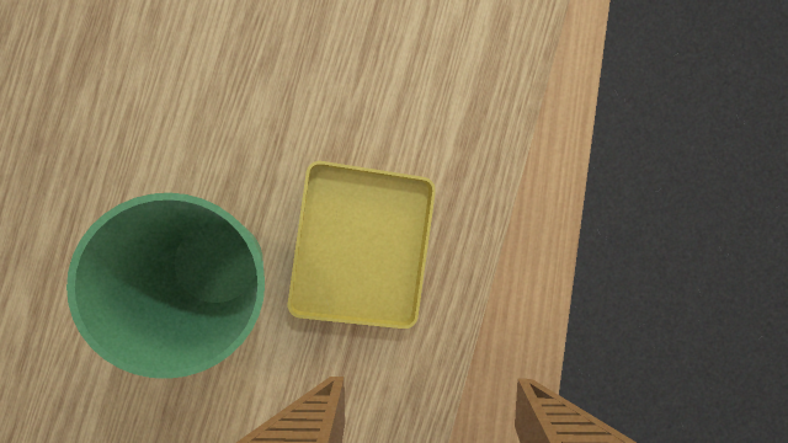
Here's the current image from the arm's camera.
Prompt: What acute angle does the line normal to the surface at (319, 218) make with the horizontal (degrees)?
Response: 90

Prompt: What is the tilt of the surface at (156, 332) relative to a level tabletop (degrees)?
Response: 83

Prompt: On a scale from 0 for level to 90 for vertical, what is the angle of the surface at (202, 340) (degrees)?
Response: 83

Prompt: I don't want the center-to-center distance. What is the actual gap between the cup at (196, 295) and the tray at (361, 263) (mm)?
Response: 17

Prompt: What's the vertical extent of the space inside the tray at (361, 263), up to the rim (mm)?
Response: 11

